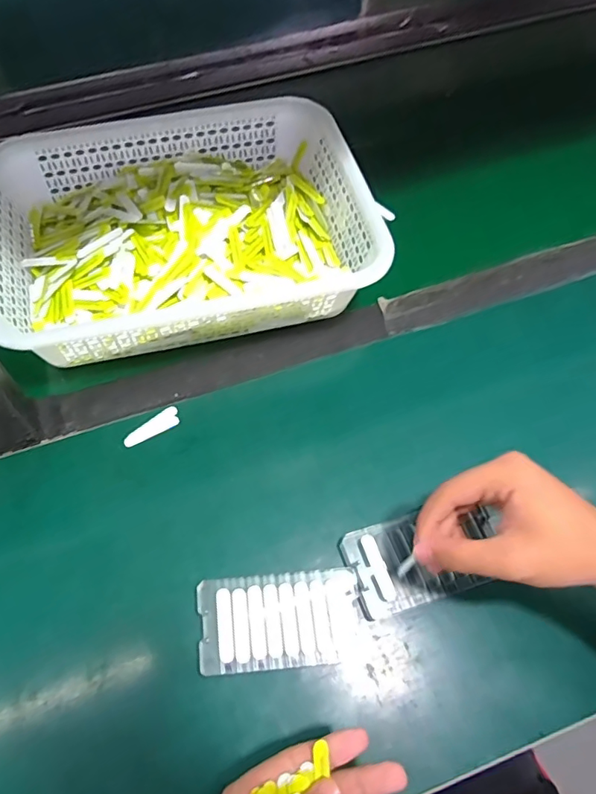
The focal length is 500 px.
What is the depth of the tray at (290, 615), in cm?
37.7
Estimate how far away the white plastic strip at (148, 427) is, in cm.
44.6
